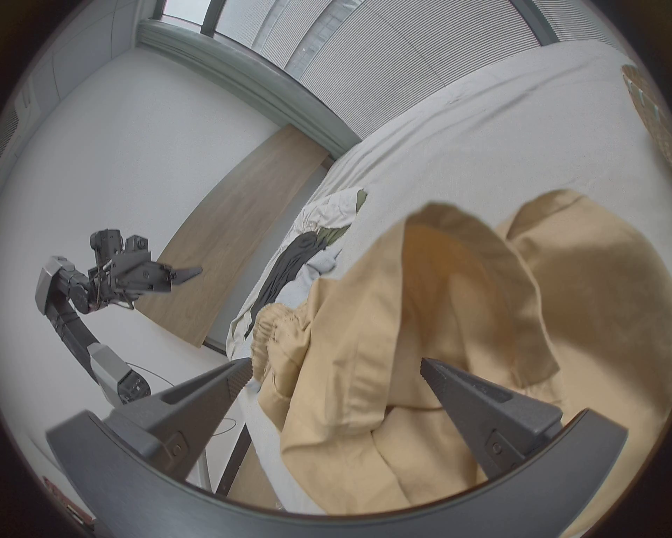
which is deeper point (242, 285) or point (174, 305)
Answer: point (242, 285)
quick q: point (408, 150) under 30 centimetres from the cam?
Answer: no
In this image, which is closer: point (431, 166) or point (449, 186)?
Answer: point (449, 186)
